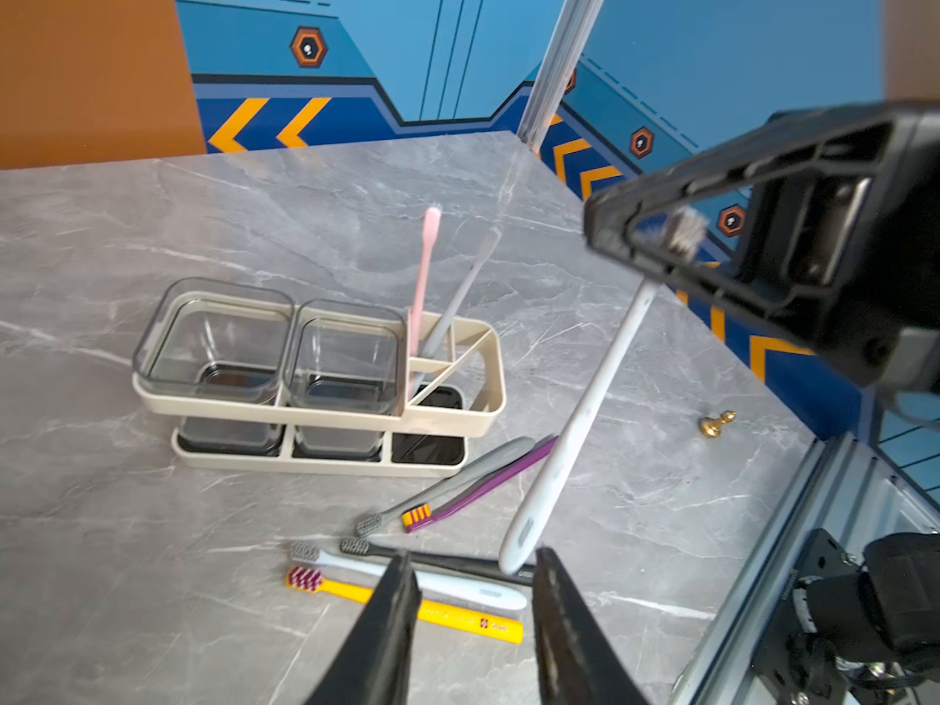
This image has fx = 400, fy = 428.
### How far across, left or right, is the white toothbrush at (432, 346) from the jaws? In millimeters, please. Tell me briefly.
Close to 34 mm to the left.

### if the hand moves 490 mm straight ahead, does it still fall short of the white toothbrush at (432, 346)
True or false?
false

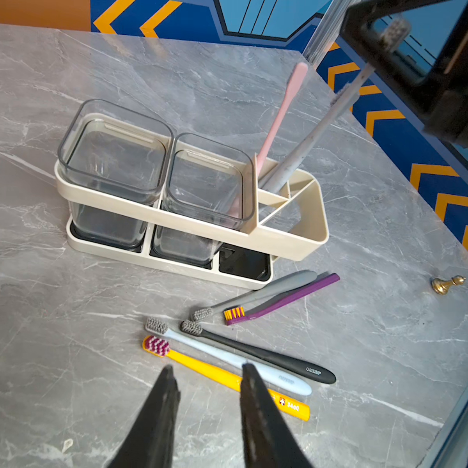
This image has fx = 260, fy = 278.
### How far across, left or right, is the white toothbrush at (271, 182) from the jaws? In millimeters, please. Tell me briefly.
Close to 57 mm to the right.

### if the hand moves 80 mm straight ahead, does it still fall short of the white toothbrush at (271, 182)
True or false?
true

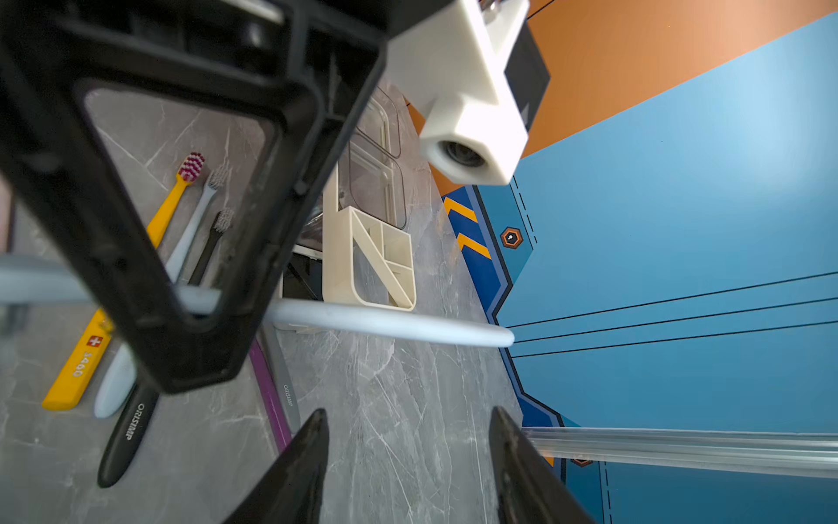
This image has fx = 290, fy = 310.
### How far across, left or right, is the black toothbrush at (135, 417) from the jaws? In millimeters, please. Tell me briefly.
Close to 172 mm to the left.

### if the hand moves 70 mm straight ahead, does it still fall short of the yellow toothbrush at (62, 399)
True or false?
false

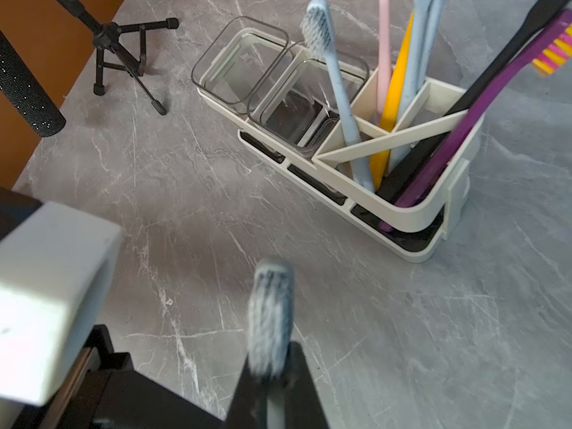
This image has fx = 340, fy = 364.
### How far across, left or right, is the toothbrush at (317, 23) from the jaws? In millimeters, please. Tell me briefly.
Close to 18 mm to the right.

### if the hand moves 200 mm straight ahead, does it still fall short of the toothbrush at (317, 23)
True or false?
false

